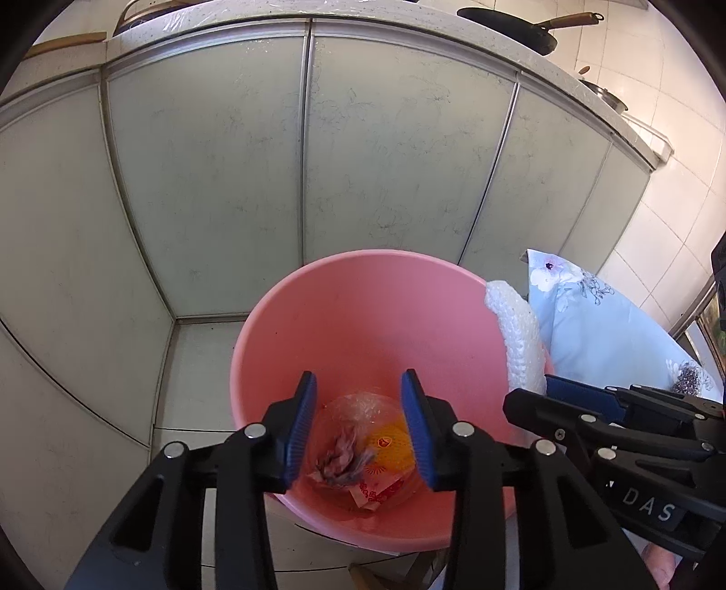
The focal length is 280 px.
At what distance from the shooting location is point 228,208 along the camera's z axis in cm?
47.6

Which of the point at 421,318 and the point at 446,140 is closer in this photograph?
the point at 421,318

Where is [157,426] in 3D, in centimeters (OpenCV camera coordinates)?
(-48.3, 28.3, 49.4)

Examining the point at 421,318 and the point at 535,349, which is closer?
the point at 535,349

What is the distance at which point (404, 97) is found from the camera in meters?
0.376

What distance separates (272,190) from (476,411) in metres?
0.481

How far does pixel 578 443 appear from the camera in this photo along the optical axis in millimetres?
70

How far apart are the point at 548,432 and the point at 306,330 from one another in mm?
198

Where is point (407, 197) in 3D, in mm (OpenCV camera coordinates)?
(97, -225, 535)

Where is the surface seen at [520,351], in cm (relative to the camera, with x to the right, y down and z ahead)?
(7.7, 2.1, 11.9)

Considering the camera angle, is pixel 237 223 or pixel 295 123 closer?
pixel 295 123

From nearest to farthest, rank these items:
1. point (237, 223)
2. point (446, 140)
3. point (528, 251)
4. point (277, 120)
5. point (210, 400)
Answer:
point (528, 251) < point (277, 120) < point (446, 140) < point (237, 223) < point (210, 400)

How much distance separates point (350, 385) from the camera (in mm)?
345

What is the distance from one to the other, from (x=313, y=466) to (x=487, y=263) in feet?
2.201

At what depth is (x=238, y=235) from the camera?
1.733ft

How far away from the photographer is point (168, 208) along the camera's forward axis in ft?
1.427

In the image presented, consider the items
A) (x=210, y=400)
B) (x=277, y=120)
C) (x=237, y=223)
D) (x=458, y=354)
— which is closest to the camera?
(x=458, y=354)

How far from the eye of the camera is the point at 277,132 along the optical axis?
0.390 metres

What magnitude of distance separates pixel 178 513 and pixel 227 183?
0.523 metres

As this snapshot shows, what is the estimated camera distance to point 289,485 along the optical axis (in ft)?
0.220

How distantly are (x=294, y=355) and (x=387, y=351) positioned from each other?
120 millimetres

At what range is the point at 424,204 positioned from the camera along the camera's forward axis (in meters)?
0.555

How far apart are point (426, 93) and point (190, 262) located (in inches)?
23.37
